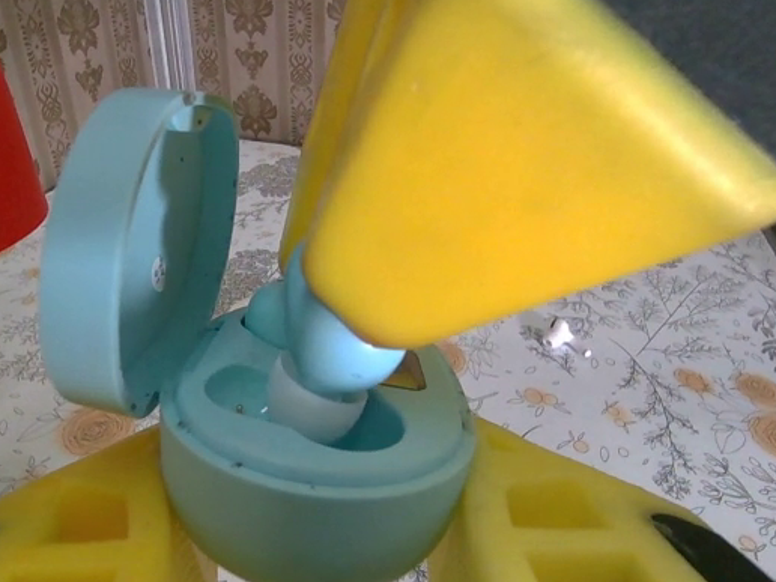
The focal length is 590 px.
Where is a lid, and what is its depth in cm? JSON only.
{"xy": [110, 328], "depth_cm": 6.6}
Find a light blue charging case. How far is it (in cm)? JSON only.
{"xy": [300, 516], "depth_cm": 6.4}
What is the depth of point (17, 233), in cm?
19.4
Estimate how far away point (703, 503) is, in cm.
29.7
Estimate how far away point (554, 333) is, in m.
0.40
